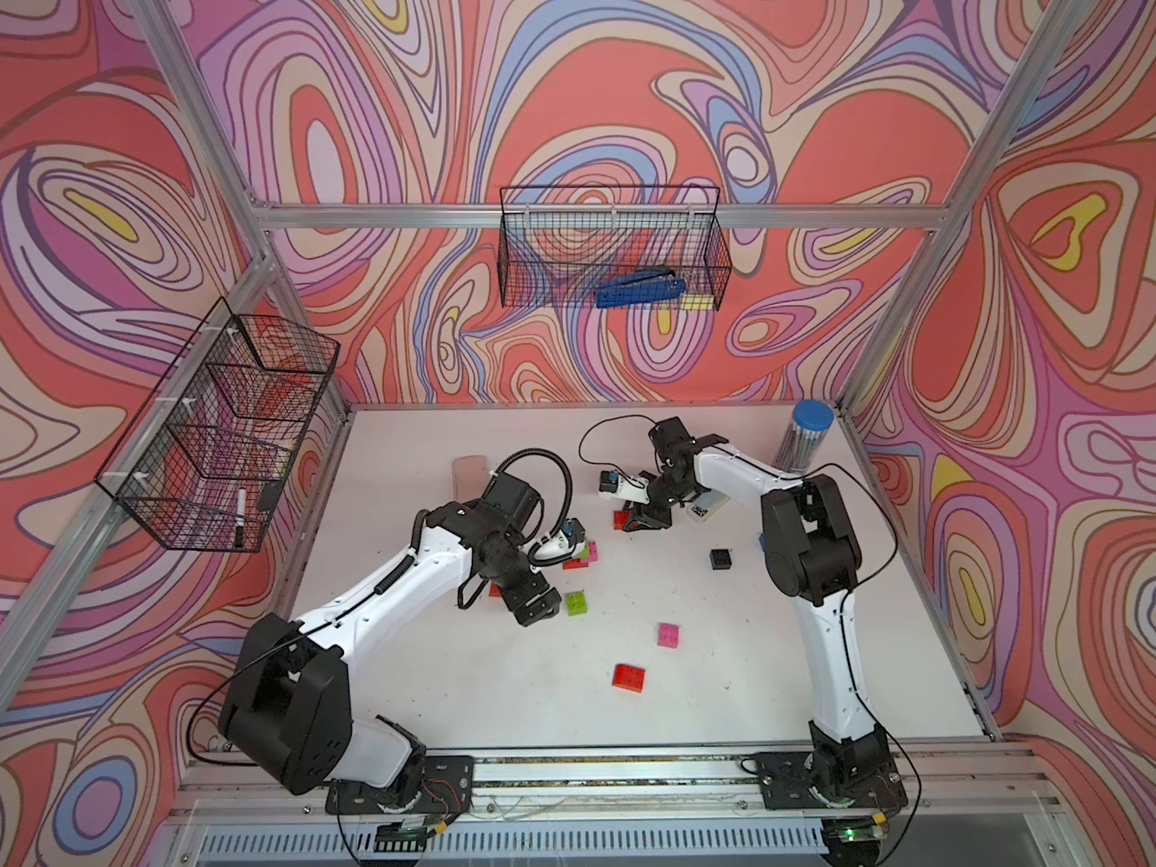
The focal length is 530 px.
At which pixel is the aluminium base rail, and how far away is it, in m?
(666, 808), 0.738 m
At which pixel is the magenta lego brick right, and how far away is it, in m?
(668, 635), 0.873 m
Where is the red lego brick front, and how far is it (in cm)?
(633, 678), 83.1 cm
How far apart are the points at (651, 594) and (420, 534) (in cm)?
50.6
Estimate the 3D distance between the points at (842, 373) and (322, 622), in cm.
116.7
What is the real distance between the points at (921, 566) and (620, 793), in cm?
71.5
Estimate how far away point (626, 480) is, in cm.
91.2
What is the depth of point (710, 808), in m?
0.741
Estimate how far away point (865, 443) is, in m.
1.214
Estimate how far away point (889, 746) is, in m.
0.660
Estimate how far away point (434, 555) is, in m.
0.548
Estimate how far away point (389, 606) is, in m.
0.486
